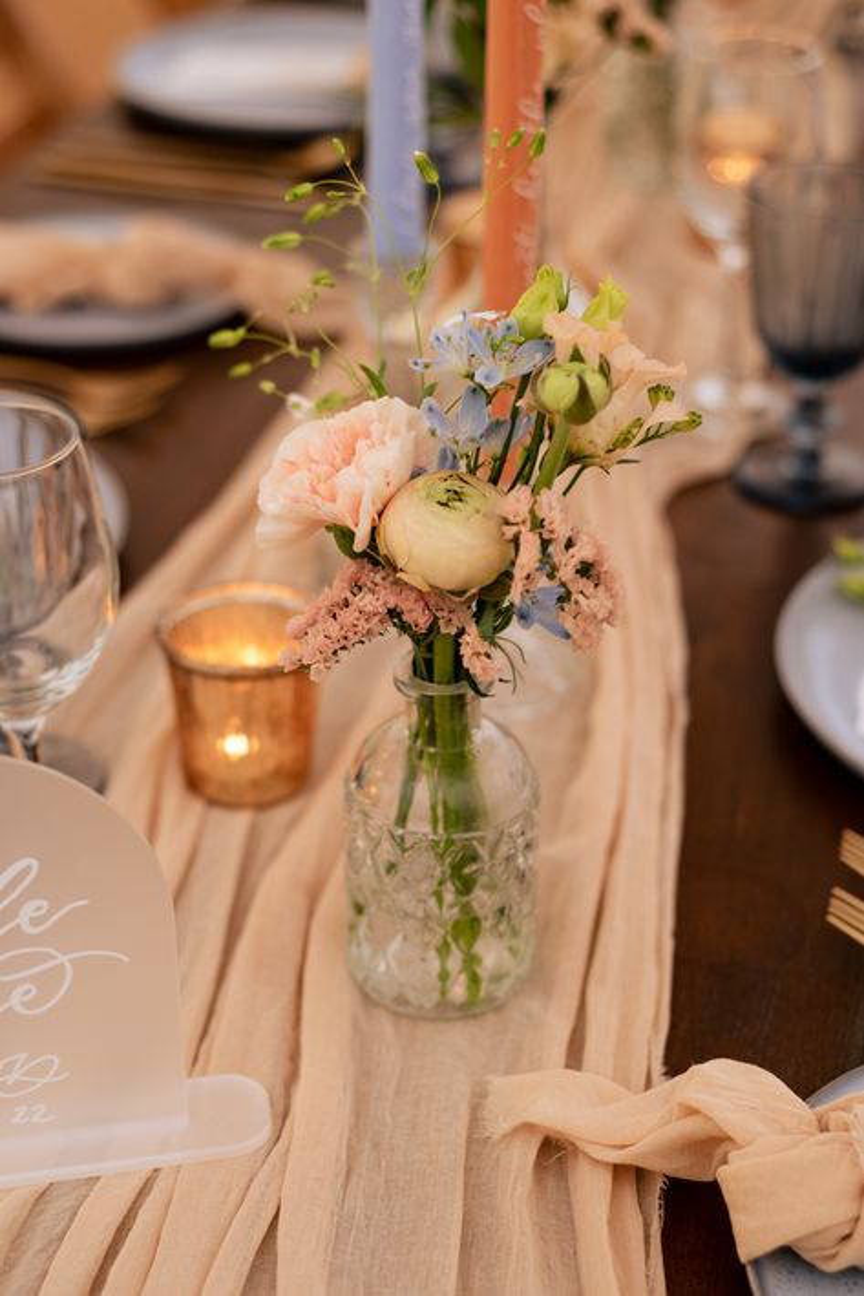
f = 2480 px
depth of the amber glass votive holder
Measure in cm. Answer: That's 87.1 centimeters.
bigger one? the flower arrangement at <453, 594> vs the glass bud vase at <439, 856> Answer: The flower arrangement is bigger.
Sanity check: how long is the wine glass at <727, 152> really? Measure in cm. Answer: About 18.4 centimeters.
